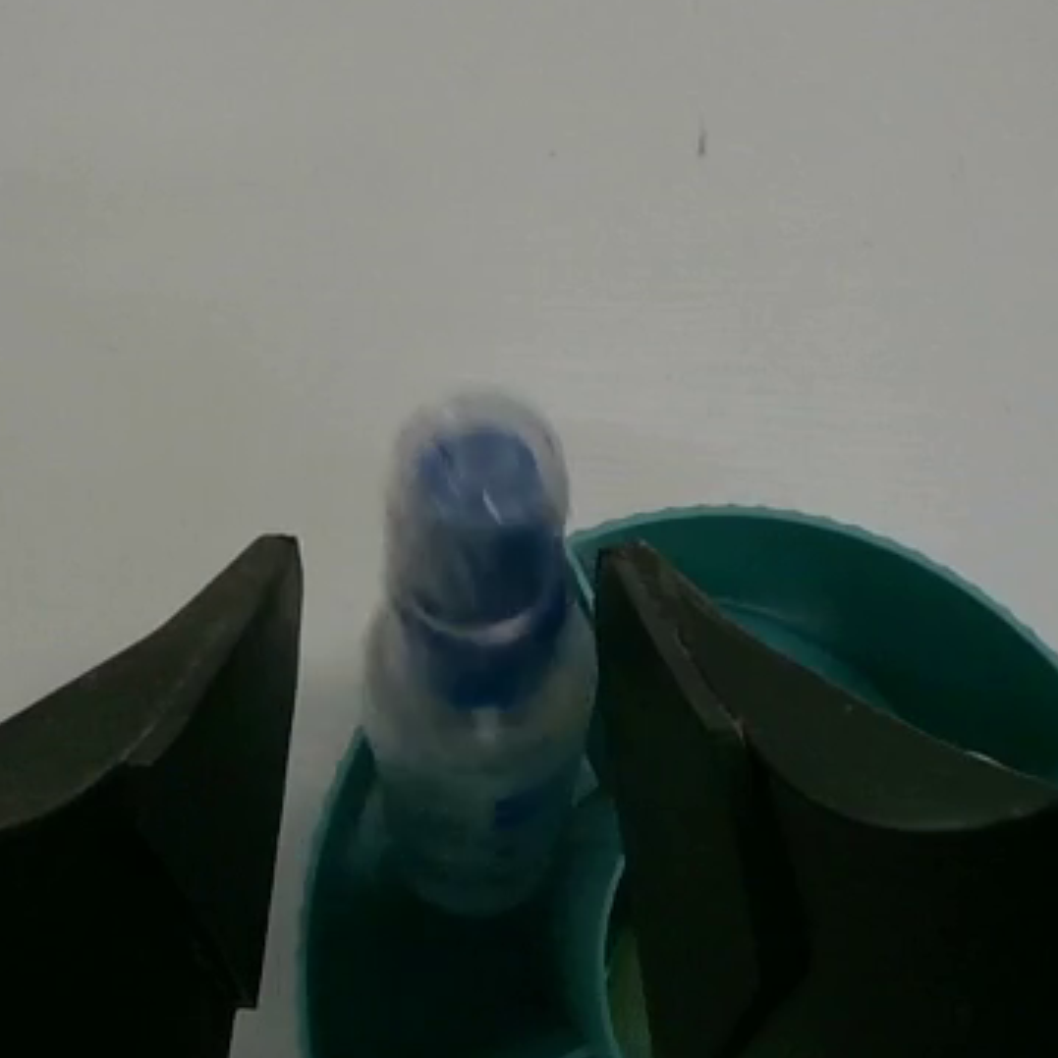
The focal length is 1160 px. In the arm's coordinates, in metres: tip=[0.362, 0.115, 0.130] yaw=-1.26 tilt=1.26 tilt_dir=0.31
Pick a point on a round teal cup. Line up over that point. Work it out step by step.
Round teal cup: pixel (419, 1000)
Spot straight below the gripper: (437, 719)
Gap right in the image ≈ -0.003 m
Gap up in the image ≈ -0.058 m
Image right, in the arm's axes = (cos(yaw), sin(yaw)) = (cos(-1.26), sin(-1.26)) = (0.306, -0.952)
Image up, in the arm's axes = (-sin(yaw), cos(yaw)) = (0.952, 0.306)
Move = gap right * image right + gap up * image up = -0.003 * (0.306, -0.952) + (-0.058) * (0.952, 0.306) = (-0.056, -0.015) m
Goal = tip + move = (0.362, 0.115) + (-0.056, -0.015) = (0.306, 0.100) m
Distance to move = sqrt((-0.056)^2 + (-0.015)^2) = 0.058 m
Already lined up (within 0.02 m)? 0.058 >= 0.02, so no
